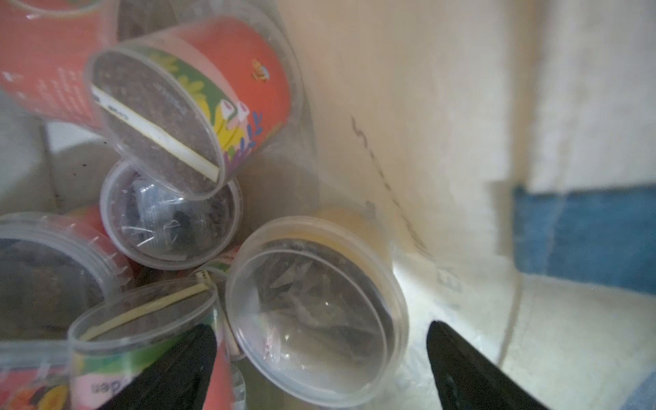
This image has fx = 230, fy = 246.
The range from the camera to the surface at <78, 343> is 85 millimetres.
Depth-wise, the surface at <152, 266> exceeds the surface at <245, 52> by 28 millimetres.
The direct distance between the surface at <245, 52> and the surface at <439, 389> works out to 148 millimetres.
